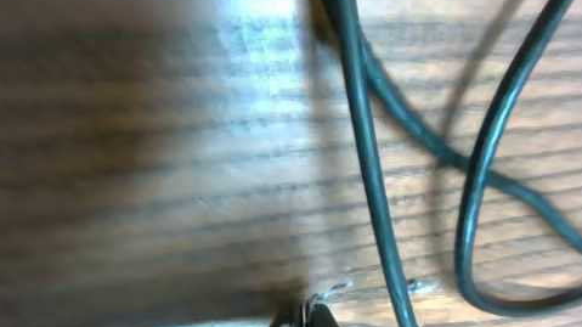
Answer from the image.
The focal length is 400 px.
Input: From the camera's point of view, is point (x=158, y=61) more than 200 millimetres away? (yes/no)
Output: No.
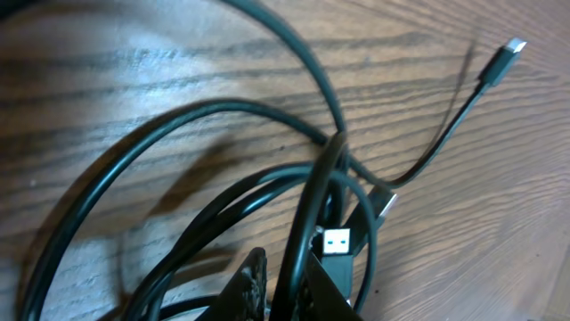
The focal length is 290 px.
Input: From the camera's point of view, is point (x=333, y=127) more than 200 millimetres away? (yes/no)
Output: No.
